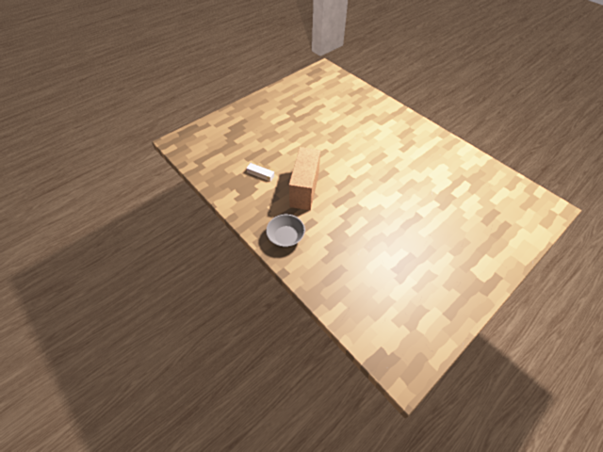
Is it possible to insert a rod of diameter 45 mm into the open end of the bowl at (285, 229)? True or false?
True
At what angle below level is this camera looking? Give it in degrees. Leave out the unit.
55
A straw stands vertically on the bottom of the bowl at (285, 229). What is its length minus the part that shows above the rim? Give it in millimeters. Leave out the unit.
23
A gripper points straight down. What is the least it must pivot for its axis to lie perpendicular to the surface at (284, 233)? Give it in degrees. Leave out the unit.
0
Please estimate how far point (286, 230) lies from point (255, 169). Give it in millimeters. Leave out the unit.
209
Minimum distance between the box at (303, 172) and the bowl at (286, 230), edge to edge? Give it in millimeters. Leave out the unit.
44
